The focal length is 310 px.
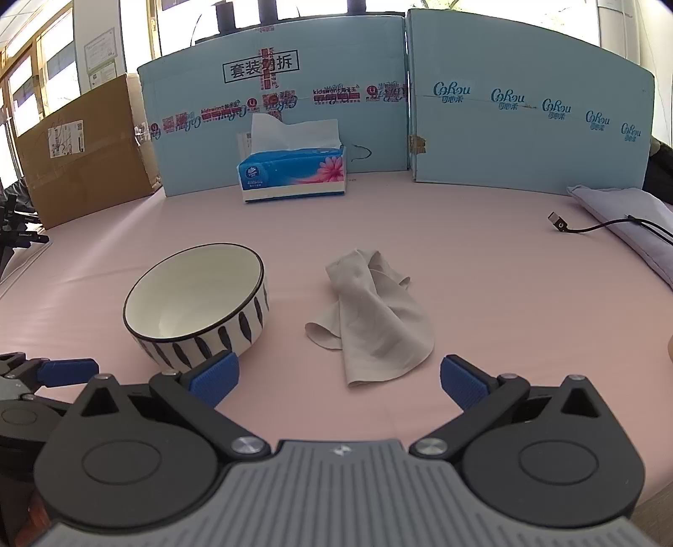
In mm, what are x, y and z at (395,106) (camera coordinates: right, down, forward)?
(92, -282, 454)

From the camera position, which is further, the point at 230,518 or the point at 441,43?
the point at 441,43

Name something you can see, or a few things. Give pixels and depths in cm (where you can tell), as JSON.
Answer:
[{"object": "bowl", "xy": [196, 303], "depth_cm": 24.8}, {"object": "pale folded fabric", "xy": [623, 215]}, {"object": "USB cable", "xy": [589, 227]}, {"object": "crumpled grey cloth", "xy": [372, 312], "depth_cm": 21.8}]

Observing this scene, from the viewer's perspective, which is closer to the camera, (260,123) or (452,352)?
(452,352)

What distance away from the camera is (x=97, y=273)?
341 millimetres

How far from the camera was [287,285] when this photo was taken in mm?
285

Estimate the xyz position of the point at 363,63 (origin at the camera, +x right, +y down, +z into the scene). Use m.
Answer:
(0.039, -0.343, 0.413)

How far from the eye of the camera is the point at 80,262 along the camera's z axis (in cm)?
37.8

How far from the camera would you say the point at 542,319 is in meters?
0.219

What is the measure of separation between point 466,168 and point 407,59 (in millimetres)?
203

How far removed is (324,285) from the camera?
281 mm

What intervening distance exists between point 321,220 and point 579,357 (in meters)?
0.317

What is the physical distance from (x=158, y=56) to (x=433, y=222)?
7.964 feet

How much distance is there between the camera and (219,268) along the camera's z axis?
0.809 ft

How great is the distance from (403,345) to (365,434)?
65 millimetres

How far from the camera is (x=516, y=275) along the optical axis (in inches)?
10.54

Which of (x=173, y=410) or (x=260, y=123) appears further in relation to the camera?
(x=260, y=123)

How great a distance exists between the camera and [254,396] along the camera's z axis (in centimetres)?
19.1
